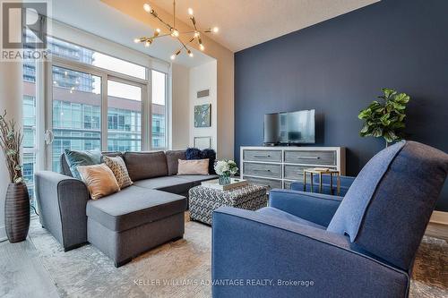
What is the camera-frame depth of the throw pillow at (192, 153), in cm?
377.0
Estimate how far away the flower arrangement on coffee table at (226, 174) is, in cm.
245.9
